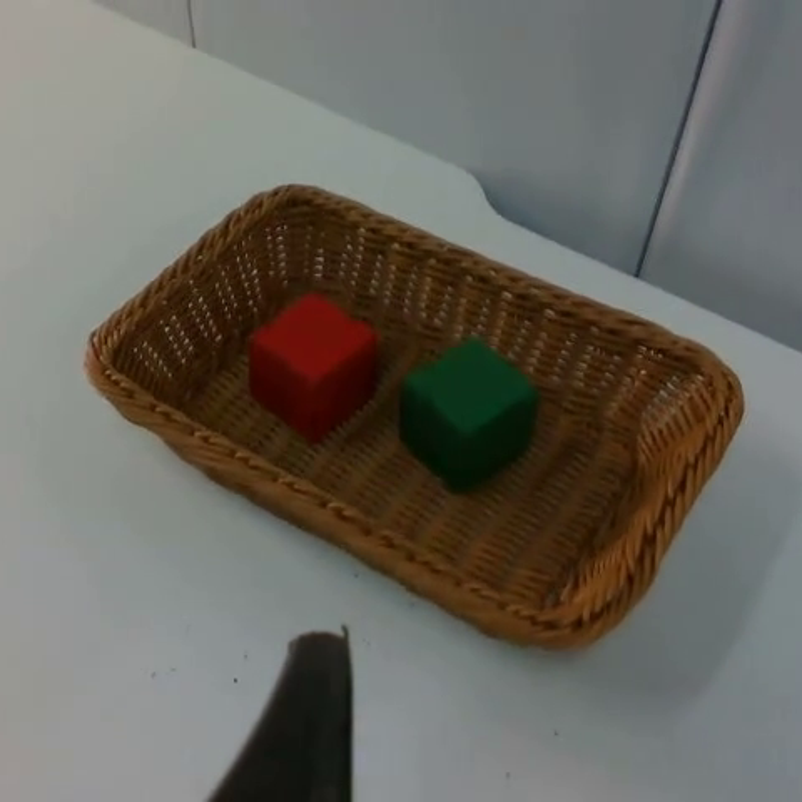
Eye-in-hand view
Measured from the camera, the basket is 42.5 cm away.
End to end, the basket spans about 29.3 cm.
